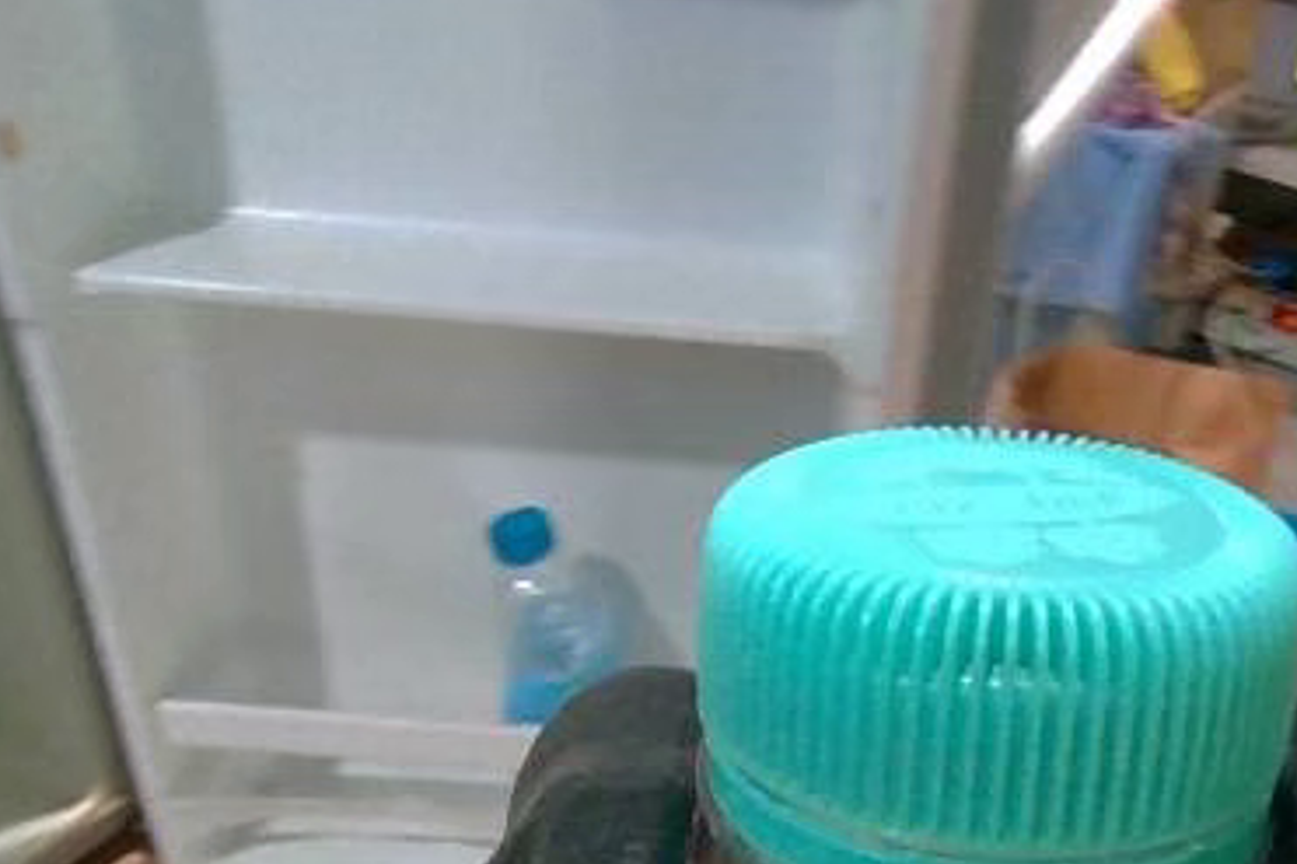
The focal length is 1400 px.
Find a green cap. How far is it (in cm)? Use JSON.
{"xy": [1001, 655], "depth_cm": 6.2}
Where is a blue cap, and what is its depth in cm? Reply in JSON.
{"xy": [526, 529], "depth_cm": 64.5}
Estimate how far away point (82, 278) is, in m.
0.559
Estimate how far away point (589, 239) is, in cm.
60.7
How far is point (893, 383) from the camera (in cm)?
57.6
